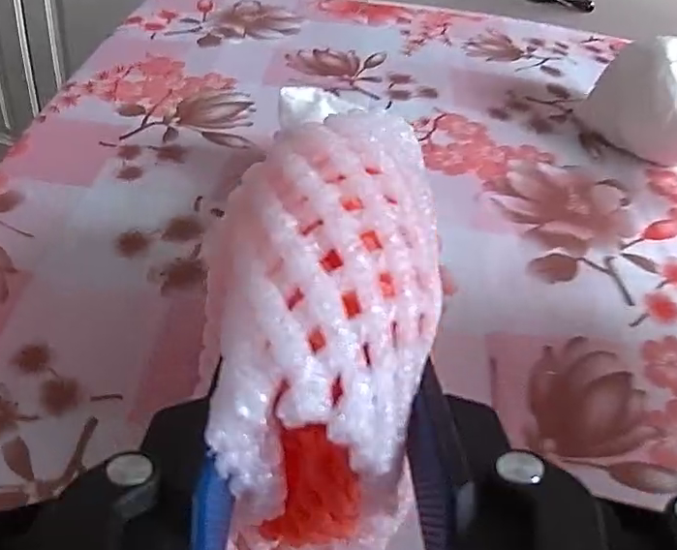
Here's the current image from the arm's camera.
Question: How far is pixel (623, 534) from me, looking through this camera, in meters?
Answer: Its depth is about 0.072m.

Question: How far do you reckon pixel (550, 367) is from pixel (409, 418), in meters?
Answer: approx 0.117m

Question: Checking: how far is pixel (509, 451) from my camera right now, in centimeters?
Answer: Roughly 8.7cm.

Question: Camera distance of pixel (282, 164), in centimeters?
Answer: The camera is 11.3cm from pixel (282, 164).

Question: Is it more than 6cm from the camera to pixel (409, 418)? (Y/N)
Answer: Y.

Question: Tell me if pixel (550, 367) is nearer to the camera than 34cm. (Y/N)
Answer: Y.

